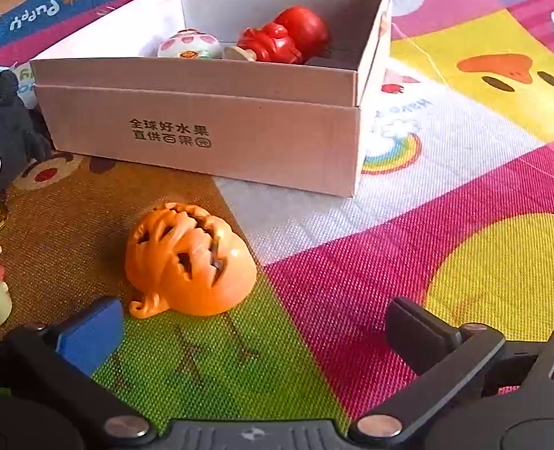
**Question:** Which of the two, the spot at (177,41) or the spot at (140,359), is further from the camera? Answer in JSON.
**Answer:** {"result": "spot at (177,41)"}

**Question:** Compute the depth of the spot at (398,205) in camera coordinates. [mm] No need to be exact. Answer in JSON.
**Answer:** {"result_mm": 210}

**Question:** Straight-line distance, the spot at (298,294) to the spot at (257,84)? [mm] No need to be exact. Answer in JSON.
**Answer:** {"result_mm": 94}

